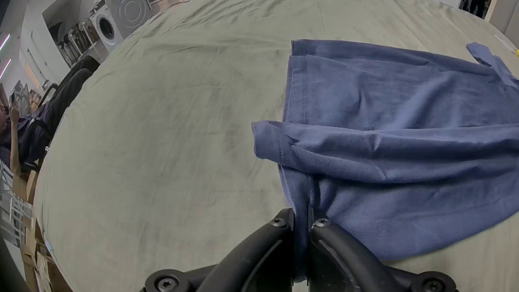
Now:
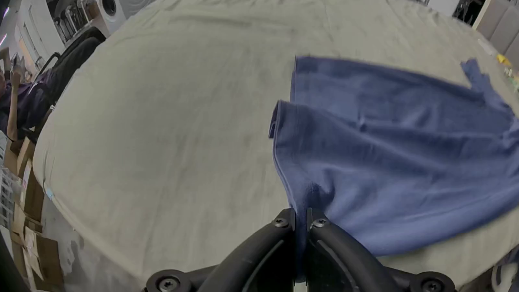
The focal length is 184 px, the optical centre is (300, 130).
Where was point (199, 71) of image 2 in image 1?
[160, 129]
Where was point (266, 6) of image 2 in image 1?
[250, 21]
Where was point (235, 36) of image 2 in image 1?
[206, 69]
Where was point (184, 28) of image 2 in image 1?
[154, 62]
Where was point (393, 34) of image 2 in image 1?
[412, 41]
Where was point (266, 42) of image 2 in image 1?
[244, 75]
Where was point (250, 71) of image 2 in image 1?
[218, 127]
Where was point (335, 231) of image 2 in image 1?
on the gripper
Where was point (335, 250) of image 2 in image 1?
on the gripper
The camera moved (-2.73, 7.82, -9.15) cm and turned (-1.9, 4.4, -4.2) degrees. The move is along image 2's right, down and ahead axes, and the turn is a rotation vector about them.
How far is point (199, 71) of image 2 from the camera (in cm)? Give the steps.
Match in image 1: (160, 129)
Lens distortion: too large to triangulate
Depth by eye ≈ 27.4 cm
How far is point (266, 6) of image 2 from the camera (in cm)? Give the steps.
Match in image 1: (250, 21)
Lens distortion: too large to triangulate
Depth by eye ≈ 43.5 cm
